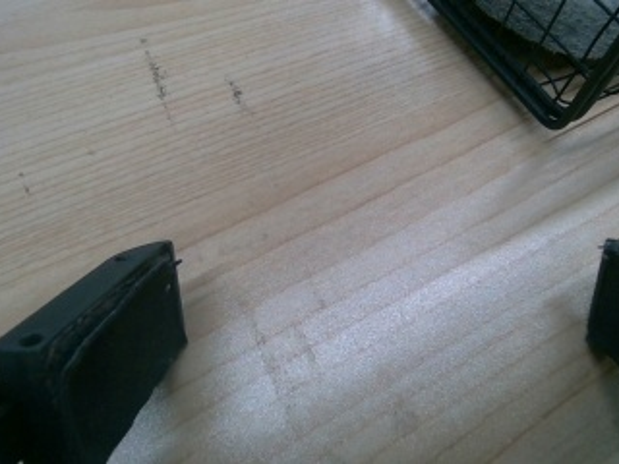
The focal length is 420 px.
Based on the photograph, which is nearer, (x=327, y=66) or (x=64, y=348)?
(x=64, y=348)

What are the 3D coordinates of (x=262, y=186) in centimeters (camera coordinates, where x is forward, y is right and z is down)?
(11.6, -1.3, -1.2)

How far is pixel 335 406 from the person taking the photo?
8.9 centimetres

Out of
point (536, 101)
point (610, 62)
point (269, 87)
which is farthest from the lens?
point (269, 87)

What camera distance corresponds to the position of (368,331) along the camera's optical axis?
9.6cm

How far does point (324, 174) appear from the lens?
0.116 meters

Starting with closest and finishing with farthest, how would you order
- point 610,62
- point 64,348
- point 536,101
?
point 64,348 < point 610,62 < point 536,101

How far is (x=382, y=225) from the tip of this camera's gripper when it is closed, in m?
0.011

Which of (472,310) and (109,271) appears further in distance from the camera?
(472,310)

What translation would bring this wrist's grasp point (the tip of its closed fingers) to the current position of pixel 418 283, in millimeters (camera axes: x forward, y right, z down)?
(-12, 8, 5)

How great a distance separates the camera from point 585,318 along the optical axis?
3.68 inches

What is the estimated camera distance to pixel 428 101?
0.125 m

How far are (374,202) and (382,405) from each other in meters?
0.050

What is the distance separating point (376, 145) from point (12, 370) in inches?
3.74

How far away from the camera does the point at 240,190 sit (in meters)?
0.115

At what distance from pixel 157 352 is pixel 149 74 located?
0.096 metres

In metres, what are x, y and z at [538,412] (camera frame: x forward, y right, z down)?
(0.085, 0.049, 0.039)

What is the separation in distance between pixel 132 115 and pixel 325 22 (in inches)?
2.79

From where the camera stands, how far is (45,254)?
11.1cm

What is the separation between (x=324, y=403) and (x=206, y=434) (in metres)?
0.025

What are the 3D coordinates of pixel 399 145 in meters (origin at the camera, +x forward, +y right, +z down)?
(0.118, 0.026, -0.025)

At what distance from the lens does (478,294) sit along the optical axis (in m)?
0.098

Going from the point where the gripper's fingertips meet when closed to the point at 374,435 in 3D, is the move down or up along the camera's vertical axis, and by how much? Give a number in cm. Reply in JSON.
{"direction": "down", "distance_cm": 3.5}

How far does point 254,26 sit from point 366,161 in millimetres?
68

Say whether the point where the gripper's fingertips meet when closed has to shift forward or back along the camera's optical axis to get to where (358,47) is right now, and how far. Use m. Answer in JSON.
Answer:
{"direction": "forward", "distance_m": 0.025}

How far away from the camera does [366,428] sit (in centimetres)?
8.7

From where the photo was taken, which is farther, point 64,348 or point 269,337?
point 269,337
